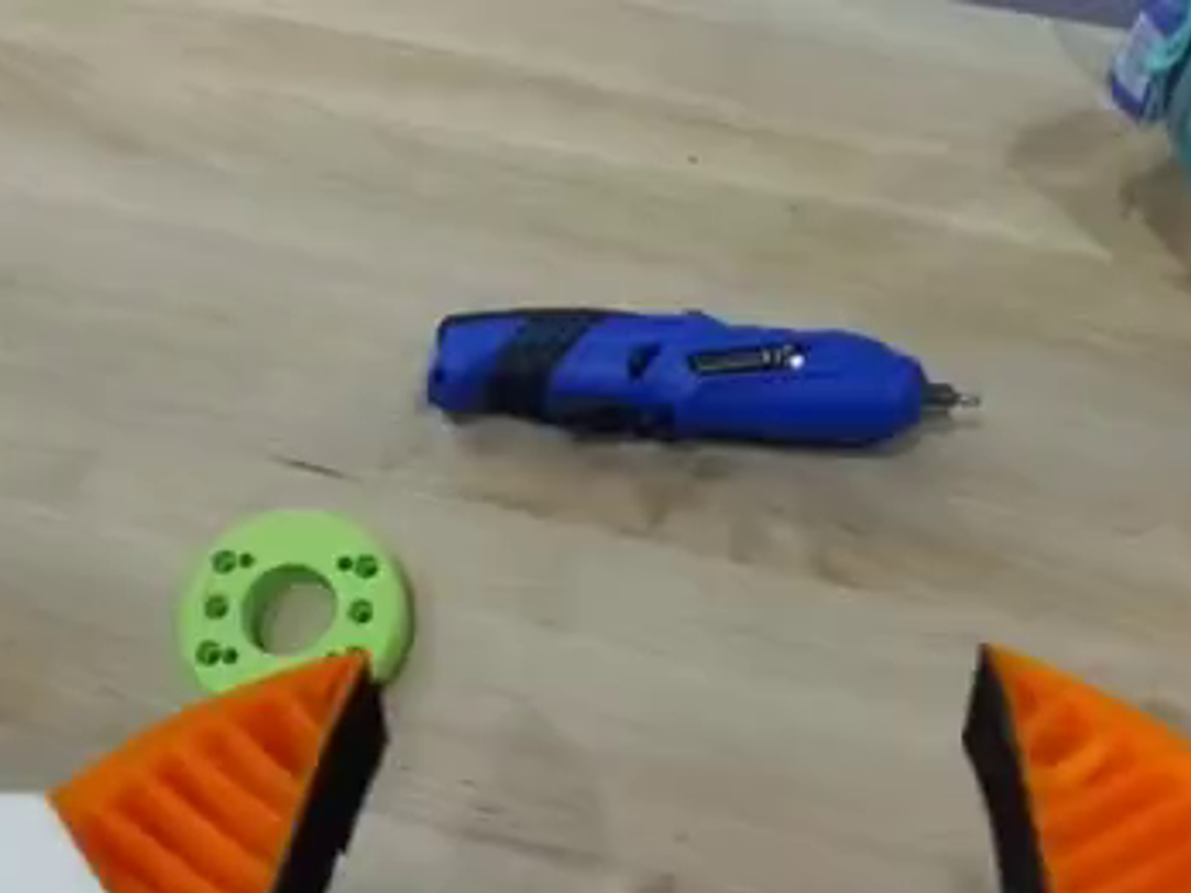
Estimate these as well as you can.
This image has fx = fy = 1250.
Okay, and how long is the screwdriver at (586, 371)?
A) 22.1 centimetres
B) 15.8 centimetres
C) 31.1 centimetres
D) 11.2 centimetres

A

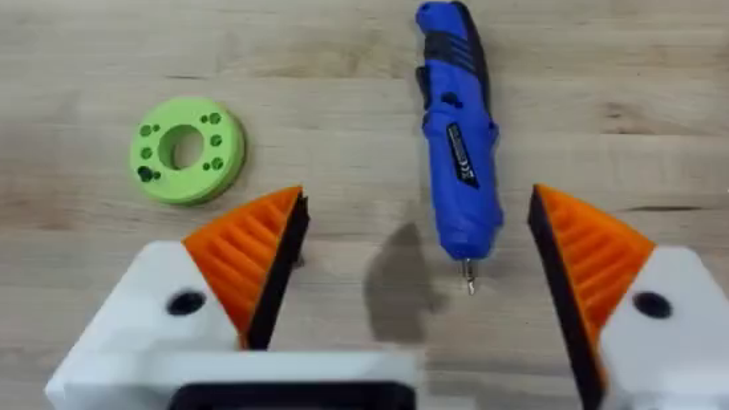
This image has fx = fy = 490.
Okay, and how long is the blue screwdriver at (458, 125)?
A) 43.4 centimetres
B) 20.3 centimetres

B

